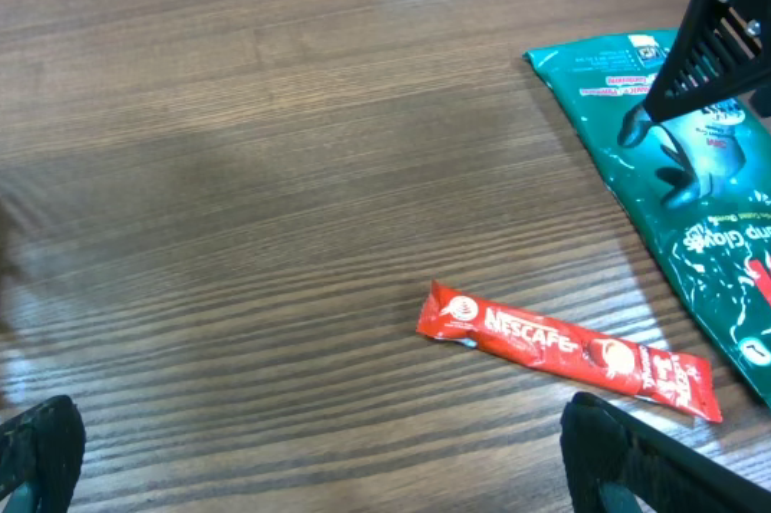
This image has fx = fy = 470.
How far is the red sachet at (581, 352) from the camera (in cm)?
23.8
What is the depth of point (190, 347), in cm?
24.6
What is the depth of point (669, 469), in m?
0.07
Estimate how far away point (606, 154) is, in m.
0.31
